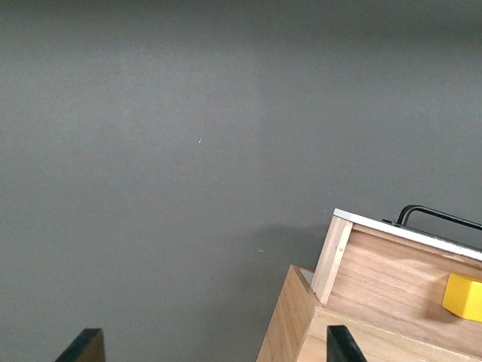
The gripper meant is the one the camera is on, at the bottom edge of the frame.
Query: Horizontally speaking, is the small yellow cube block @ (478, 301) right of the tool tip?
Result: yes
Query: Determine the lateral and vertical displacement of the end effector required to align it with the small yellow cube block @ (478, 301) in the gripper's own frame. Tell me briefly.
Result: Shift 302 mm right and 80 mm down.
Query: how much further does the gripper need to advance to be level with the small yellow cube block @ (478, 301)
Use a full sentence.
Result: The forward offset of the small yellow cube block @ (478, 301) from the gripper's fingertips along the approach axis is 298 mm.
